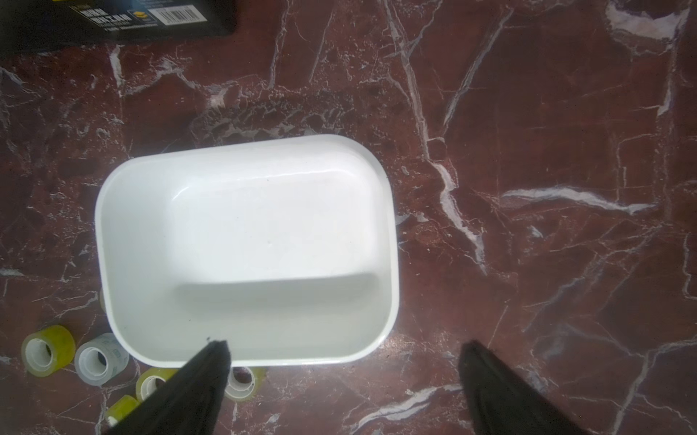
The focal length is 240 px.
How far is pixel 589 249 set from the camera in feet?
0.76

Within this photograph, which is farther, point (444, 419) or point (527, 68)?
point (444, 419)

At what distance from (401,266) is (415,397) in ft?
0.42

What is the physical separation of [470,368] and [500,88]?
238mm

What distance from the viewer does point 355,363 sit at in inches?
10.15

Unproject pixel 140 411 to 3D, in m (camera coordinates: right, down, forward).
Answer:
(-0.051, 0.047, 0.062)

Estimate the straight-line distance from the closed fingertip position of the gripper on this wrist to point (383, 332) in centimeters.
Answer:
10.0

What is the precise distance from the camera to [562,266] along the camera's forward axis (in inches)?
9.21

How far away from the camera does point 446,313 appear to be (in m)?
0.25

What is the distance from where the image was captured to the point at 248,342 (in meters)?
0.22

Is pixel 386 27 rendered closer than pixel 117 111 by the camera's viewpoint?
Yes

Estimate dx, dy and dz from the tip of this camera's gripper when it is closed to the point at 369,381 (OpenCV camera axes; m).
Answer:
(0.027, 0.114, 0.163)

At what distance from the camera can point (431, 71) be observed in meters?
0.24

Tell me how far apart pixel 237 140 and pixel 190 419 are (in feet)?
0.76

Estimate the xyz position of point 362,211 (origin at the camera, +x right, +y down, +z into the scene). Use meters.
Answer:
(0.019, -0.002, 0.245)

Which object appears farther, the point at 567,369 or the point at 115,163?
the point at 115,163

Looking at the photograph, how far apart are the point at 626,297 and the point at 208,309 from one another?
0.41 meters

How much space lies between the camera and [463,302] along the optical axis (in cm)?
24.4

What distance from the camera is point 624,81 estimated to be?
22.1cm

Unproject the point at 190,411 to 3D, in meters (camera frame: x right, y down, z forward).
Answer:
(-0.046, 0.057, 0.075)

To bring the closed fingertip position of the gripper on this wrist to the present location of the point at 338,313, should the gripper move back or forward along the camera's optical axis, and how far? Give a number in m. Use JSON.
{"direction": "forward", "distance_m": 0.142}

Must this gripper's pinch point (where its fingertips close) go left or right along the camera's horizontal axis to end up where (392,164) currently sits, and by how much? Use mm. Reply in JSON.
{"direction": "right", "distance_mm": 49}

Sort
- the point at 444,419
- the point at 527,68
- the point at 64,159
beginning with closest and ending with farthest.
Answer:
the point at 527,68 → the point at 444,419 → the point at 64,159

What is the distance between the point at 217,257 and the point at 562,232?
345mm

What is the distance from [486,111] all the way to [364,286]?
19.6cm

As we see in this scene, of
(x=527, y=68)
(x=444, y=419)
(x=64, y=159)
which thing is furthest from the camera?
(x=64, y=159)

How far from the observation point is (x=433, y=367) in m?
0.25
